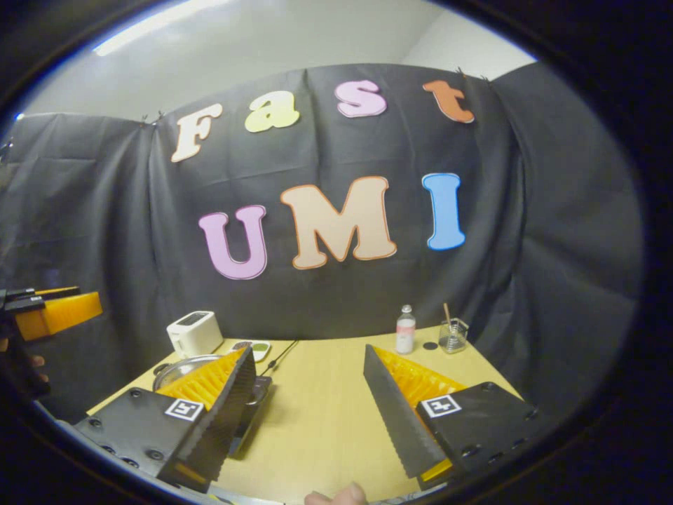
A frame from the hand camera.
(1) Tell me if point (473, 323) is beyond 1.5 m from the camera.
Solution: Nope.
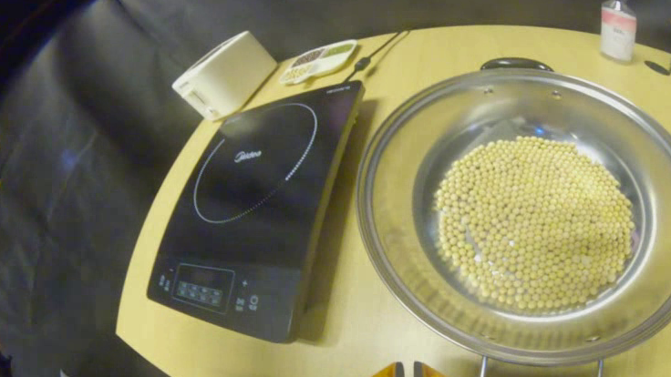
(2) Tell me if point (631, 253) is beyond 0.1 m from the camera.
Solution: Yep.
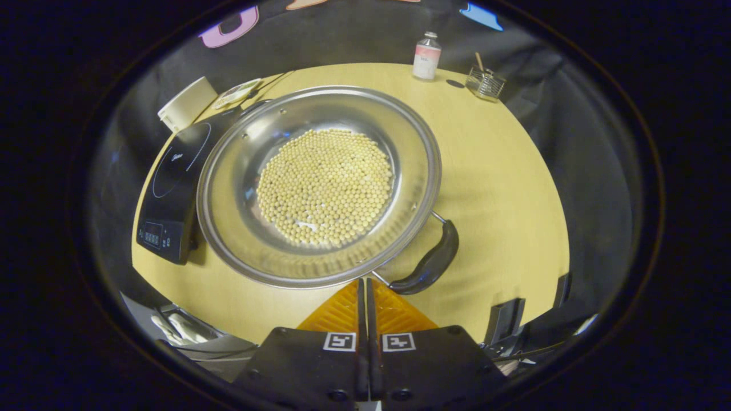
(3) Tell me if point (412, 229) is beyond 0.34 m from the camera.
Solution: Nope.
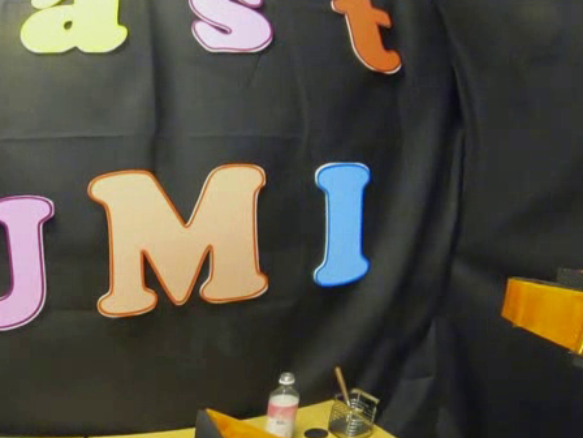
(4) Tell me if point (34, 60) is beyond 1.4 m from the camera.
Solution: Nope.
